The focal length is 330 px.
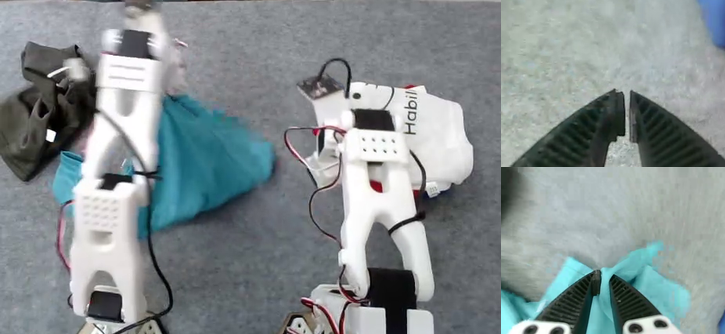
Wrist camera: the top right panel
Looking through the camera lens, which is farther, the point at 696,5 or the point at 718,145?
the point at 718,145

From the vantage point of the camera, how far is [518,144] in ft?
0.726

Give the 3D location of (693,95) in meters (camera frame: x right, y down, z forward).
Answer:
(0.047, 0.007, 0.194)

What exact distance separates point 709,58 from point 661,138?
0.295 ft

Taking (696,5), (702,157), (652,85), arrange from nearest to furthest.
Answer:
(702,157), (696,5), (652,85)

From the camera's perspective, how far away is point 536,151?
0.331ft

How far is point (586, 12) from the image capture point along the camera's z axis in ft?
0.578

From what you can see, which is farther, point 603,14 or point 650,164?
point 603,14

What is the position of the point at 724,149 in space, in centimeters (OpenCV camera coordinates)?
(7.1, 4.2, 21.0)

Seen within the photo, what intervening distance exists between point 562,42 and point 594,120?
0.080 meters

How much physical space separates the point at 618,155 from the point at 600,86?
0.051 metres

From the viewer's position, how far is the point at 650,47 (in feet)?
0.596

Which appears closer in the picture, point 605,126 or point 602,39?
point 605,126

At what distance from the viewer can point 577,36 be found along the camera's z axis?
0.600ft

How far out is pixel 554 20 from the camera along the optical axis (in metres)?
0.180

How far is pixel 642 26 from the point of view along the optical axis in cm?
17.6

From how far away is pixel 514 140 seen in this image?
0.220m

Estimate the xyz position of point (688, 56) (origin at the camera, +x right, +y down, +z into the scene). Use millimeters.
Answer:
(42, -15, 182)

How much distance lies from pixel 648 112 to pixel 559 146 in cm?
3.5

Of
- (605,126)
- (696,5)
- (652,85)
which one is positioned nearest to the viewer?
(605,126)

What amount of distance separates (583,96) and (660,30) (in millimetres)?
61

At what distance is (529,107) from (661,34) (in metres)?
0.091

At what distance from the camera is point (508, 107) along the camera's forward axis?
20.9 centimetres
